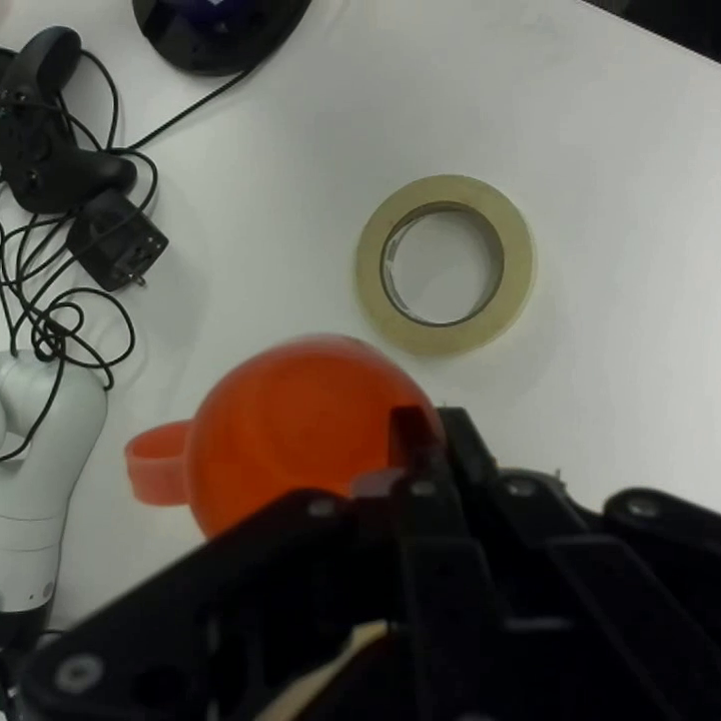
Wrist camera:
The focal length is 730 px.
<question>If someone behind the camera can't find the tape roll, should I say check to the left or right of the orange cup?</question>
<answer>Right.</answer>
<question>If the tape roll were perfectly sharp in this shot, would any blur on the orange cup come from it being in front of the focus or behind the focus?</question>
<answer>In front of the focus.</answer>
<question>If the orange cup is pushed straight away from the tape roll, which way does the orange cup slide in the image, right or left?</question>
<answer>Left.</answer>
<question>Which of the orange cup or the tape roll survives longer if the picture is cropped downward from its top?</question>
<answer>The orange cup.</answer>
<question>With a dark bar growing down from the image's top, would the orange cup stay uncovered longer than the tape roll?</question>
<answer>Yes.</answer>
<question>If the tape roll is ranked as more distant from the camera than the orange cup, is that ranking correct or wrong?</question>
<answer>Correct.</answer>
